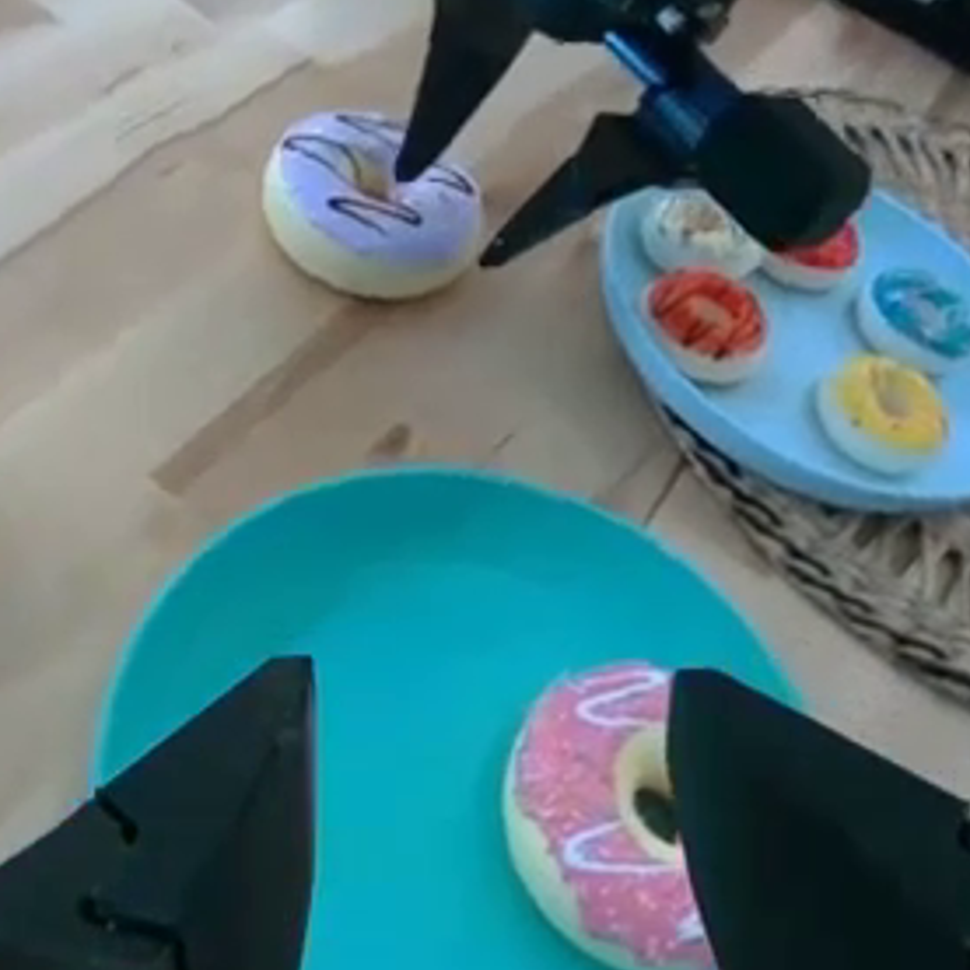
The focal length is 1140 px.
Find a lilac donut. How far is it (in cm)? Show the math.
Pixel: (369, 208)
Endpoints: (264, 204), (481, 204)
Span in the image = 481 - 264 = 217 px
True span ~ 7.6 cm
Distance from the camera = focal length * true span / span in the image = 1140 * 7.6 / 217 = 39.9 cm
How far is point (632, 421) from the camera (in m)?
0.391
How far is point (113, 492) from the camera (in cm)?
33.4
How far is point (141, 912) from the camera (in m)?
0.061
